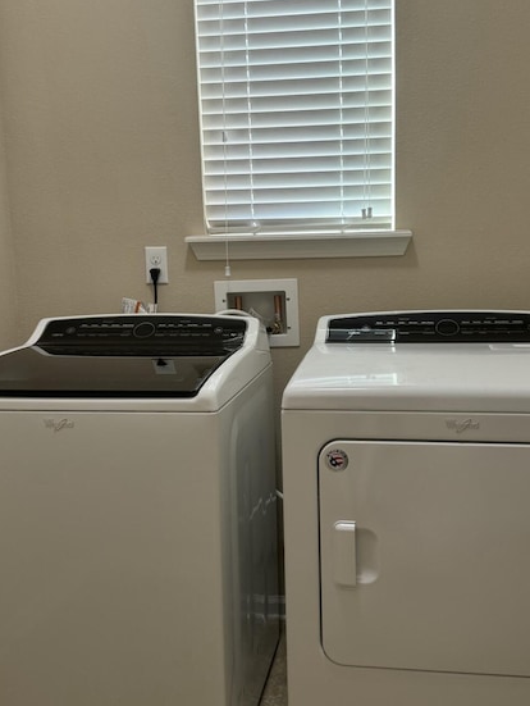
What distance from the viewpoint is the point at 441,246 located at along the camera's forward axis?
2155mm

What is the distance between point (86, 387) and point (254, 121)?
40.4 inches

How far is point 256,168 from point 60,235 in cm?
61

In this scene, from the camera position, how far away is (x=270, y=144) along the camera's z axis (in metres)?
2.22

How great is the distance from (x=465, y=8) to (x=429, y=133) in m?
0.33

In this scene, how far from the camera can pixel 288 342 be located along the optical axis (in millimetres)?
2247

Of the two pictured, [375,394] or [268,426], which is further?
[268,426]

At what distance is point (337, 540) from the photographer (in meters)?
1.50

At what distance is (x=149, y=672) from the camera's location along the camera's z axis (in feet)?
5.31

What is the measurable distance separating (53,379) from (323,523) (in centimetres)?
63

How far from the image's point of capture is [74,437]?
5.13ft

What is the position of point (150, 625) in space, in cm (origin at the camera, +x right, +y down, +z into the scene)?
(-23, 56, 160)

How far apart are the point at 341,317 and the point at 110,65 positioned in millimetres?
973

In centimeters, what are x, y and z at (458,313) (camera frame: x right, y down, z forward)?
(50, -10, 199)

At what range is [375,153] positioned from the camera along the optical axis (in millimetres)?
2173

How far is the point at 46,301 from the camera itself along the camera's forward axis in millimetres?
2341

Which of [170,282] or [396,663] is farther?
[170,282]

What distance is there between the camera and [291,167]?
2222mm

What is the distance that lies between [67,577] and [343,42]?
5.07 ft

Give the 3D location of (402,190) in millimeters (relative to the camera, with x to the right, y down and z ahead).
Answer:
(384, -453, 2154)
